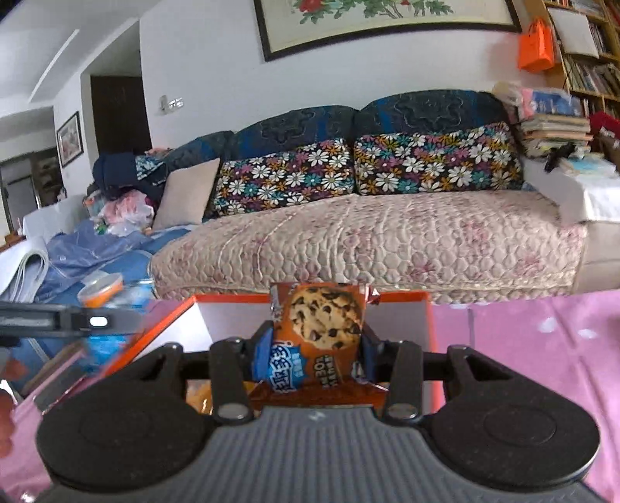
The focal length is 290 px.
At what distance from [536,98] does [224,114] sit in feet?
6.144

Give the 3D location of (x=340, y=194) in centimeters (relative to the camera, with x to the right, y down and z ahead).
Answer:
(8.8, -27.5, 123.6)

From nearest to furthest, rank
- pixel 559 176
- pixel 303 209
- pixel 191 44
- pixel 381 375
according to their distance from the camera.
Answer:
pixel 381 375 → pixel 559 176 → pixel 303 209 → pixel 191 44

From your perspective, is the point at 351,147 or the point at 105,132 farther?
the point at 105,132

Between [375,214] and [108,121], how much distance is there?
3.472 m

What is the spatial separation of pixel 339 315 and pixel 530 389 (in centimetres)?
8.5

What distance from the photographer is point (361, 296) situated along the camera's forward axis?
0.415 feet

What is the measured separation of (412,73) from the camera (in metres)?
1.335

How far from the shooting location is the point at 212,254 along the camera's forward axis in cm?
92.0

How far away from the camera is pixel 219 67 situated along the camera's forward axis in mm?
1642

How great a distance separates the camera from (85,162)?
2.399 meters

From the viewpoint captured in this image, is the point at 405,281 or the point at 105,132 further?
the point at 105,132

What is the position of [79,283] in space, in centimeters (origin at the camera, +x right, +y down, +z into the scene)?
(-88.7, 9.5, 79.0)

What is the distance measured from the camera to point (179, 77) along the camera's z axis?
1.741 m

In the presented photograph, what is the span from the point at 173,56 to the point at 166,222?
146.9 centimetres

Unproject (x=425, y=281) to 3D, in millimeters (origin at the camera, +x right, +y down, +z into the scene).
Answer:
(279, 64, 729)

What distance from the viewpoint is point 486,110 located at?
1.100m

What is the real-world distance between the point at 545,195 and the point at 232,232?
3.765ft

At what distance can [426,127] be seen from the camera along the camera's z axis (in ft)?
3.946

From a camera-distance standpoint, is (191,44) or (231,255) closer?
(231,255)

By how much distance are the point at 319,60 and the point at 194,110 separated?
3.275 ft

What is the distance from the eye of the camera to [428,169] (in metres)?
1.114

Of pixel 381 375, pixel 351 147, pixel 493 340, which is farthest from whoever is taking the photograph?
pixel 351 147
